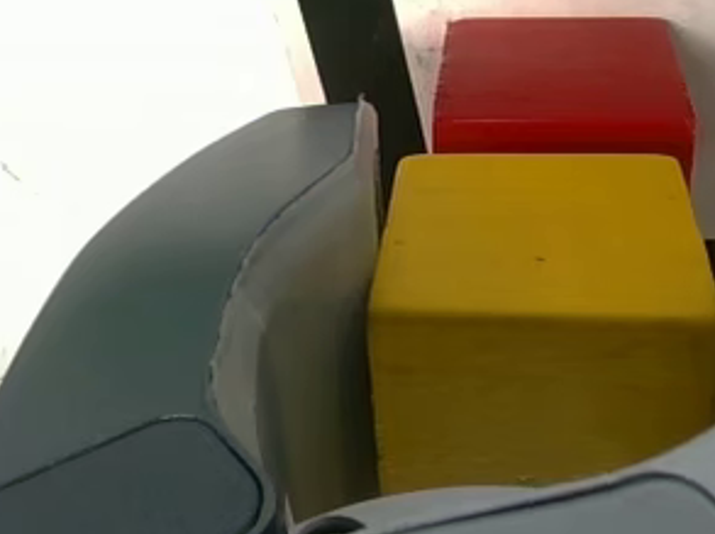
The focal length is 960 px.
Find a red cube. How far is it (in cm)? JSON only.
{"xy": [528, 84], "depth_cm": 15.4}
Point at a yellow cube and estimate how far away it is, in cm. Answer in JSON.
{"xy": [545, 308], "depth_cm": 10.7}
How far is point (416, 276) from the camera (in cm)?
11.3
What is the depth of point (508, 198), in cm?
12.4
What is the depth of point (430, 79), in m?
0.189
